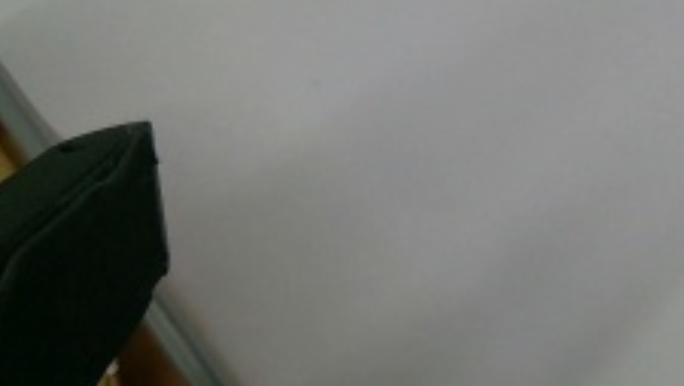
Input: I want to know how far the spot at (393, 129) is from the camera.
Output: Approx. 23.3 cm
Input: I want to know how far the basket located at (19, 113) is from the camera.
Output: Approx. 14.8 cm
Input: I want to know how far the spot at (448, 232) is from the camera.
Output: Approx. 21.6 cm
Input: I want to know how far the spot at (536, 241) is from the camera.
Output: Approx. 21.0 cm
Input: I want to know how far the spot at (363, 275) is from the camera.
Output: Approx. 21.6 cm
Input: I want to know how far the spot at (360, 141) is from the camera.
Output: Approx. 23.3 cm
